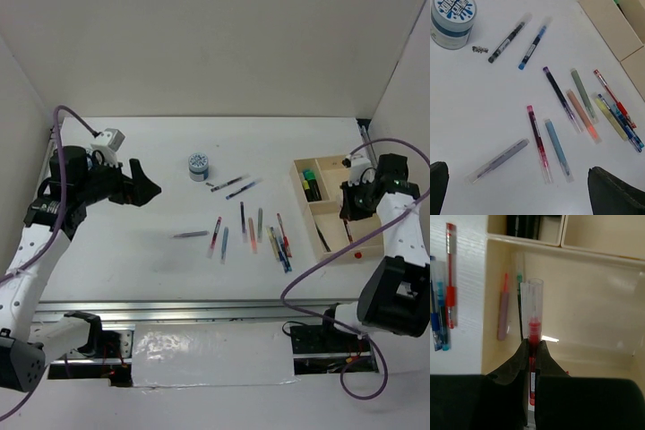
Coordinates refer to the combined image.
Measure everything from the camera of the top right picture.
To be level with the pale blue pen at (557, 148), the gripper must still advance 8 in.
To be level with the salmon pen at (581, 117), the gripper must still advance 11 in.
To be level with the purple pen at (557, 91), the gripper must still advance 12 in.
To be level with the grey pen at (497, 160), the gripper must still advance 6 in.
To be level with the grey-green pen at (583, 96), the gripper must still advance 12 in.
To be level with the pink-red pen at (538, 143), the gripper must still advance 8 in.
